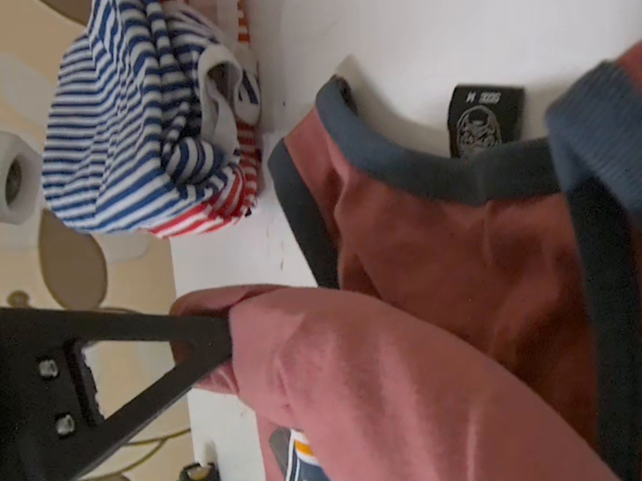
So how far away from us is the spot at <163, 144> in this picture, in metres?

0.360m

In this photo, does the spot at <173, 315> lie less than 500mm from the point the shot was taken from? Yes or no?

Yes

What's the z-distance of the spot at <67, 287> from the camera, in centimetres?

72.9cm

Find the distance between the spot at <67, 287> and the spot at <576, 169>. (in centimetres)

69.2cm

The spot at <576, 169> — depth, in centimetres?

12.4cm

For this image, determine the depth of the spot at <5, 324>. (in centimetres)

27.5cm

